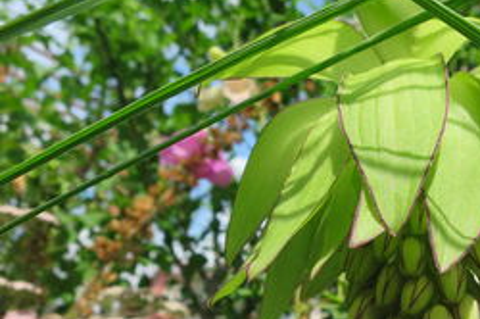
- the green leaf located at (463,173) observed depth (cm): 27.1
